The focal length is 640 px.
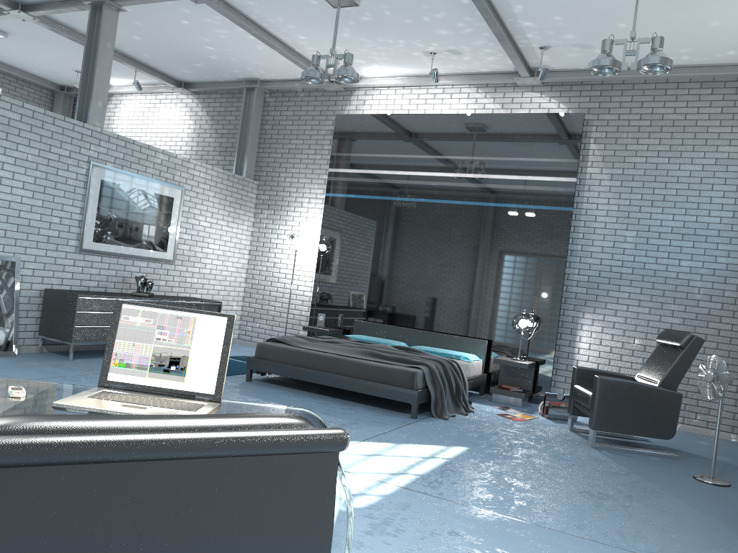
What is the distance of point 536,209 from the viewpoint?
7737 mm

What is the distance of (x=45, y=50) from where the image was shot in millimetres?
9527

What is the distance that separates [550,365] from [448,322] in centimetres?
136

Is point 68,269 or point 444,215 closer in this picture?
point 68,269

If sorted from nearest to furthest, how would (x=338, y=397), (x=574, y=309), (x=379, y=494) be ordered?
(x=379, y=494) < (x=338, y=397) < (x=574, y=309)

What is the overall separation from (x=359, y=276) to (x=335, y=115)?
7.95 ft

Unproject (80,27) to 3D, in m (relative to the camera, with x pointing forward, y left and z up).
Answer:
(8.34, 3.77, 3.25)

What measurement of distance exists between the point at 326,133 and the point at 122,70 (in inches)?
139

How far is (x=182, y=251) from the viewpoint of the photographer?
848 cm

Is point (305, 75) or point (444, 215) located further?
point (444, 215)

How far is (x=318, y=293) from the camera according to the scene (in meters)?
9.01

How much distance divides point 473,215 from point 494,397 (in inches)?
90.0

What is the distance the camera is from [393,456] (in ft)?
14.4

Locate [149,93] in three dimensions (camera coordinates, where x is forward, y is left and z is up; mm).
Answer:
(10925, 3751, 3135)

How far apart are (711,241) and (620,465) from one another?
3285mm

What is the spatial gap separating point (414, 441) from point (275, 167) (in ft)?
19.2

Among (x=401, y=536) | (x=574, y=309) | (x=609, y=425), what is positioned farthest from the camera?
(x=574, y=309)

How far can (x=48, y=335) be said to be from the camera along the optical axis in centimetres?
659

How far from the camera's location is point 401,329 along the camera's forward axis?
27.1ft

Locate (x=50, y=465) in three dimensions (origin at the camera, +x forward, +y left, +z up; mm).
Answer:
(594, 296, -176)

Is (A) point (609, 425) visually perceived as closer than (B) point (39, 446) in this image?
No

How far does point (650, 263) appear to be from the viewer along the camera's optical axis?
728cm

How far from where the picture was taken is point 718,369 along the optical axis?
478 centimetres
